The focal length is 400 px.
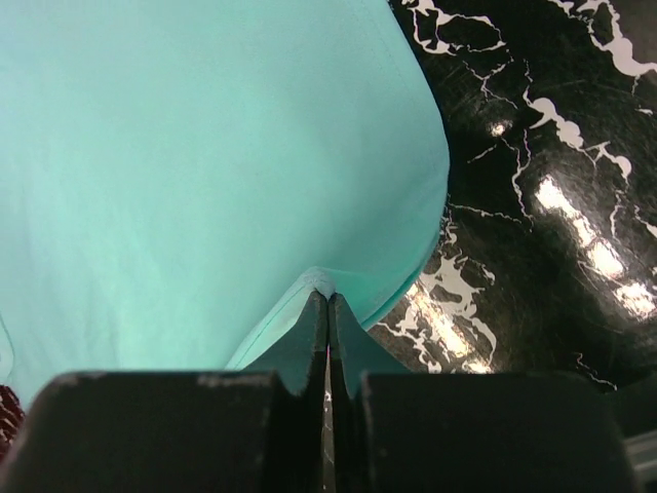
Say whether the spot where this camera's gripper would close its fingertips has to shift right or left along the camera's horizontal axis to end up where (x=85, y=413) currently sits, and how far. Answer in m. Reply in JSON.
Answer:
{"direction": "left", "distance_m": 0.018}

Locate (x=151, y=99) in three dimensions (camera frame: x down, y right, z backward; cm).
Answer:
(-10.0, -12.0, -26.4)

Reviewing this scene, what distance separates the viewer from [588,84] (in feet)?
0.561

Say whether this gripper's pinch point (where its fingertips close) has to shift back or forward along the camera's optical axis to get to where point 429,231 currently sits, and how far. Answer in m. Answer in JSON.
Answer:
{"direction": "forward", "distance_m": 0.068}

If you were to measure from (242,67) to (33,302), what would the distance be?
0.347m

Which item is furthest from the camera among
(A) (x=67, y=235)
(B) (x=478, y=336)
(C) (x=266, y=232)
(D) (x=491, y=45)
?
(A) (x=67, y=235)

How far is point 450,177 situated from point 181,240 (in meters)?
0.193

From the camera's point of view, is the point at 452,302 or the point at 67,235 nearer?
the point at 452,302

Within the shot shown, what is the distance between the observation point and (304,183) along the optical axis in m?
0.236

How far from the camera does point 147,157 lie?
281 mm

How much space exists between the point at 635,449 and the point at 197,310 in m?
0.286

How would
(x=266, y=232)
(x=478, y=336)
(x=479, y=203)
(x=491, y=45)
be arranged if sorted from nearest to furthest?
1. (x=491, y=45)
2. (x=479, y=203)
3. (x=478, y=336)
4. (x=266, y=232)

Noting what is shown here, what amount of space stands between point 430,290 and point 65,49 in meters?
0.299

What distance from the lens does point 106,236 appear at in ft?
1.068

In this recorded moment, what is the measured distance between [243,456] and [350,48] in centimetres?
21.1

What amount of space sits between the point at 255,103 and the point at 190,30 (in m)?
0.060

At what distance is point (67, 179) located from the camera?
12.73 inches

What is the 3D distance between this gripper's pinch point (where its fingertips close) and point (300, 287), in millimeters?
102

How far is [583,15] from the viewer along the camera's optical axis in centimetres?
16.5

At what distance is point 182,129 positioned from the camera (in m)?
0.261

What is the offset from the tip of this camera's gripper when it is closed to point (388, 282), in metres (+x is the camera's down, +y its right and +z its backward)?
(-0.002, 0.032, -0.072)

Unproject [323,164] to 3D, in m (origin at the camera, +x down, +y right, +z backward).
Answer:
(-0.049, -0.005, -0.227)

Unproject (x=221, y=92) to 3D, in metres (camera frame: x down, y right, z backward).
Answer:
(-0.095, -0.067, -0.241)

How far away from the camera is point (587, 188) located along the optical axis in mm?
183

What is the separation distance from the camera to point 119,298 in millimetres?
342

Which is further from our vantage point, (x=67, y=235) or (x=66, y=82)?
(x=67, y=235)

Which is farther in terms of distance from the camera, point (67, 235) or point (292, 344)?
point (67, 235)
